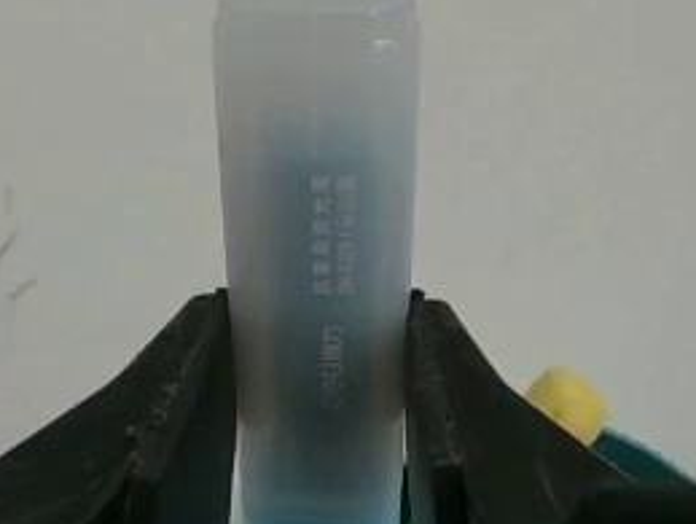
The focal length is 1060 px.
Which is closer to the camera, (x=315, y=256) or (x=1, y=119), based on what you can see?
(x=315, y=256)

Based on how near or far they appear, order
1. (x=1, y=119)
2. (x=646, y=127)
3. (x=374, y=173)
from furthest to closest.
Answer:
(x=646, y=127), (x=1, y=119), (x=374, y=173)

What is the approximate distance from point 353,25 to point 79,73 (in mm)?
334

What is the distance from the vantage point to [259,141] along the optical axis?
0.400ft

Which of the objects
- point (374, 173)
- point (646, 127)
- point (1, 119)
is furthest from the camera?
point (646, 127)

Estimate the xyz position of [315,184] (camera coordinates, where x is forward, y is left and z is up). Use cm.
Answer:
(12.4, 0.4, 0.9)

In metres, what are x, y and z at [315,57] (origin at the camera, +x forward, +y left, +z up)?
(0.117, 0.004, 0.023)

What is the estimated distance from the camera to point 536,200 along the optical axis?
1.505ft

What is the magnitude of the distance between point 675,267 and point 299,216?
369 millimetres

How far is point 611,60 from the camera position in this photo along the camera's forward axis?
0.50 m

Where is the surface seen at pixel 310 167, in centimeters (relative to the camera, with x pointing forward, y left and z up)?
(12.3, 0.4, 1.1)

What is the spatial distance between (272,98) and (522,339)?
0.33m

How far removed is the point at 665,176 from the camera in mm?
482

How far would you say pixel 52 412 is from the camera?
1.232 feet

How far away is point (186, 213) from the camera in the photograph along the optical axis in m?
0.42

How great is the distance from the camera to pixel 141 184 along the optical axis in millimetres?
416

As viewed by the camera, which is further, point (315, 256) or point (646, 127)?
point (646, 127)

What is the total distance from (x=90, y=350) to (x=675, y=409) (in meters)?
0.24

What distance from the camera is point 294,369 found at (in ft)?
0.45

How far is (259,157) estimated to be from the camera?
12.3 cm

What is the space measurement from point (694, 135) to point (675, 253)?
0.07m
